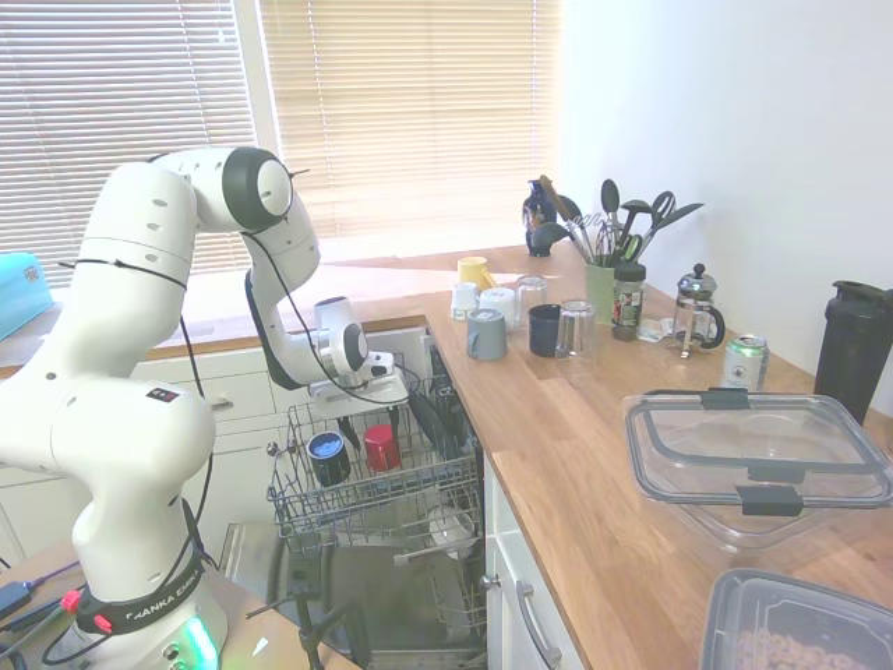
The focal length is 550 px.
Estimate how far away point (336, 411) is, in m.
1.163
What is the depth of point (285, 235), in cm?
80.8
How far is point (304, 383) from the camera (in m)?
1.016
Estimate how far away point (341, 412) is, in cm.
116.4
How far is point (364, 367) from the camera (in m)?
1.108
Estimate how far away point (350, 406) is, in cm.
116.0
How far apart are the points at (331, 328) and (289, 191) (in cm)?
35.8
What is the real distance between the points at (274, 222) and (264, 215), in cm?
2.0
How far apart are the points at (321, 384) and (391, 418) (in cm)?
16.5
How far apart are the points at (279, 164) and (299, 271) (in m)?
0.208
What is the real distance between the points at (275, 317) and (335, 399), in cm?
27.2
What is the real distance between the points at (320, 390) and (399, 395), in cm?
16.6
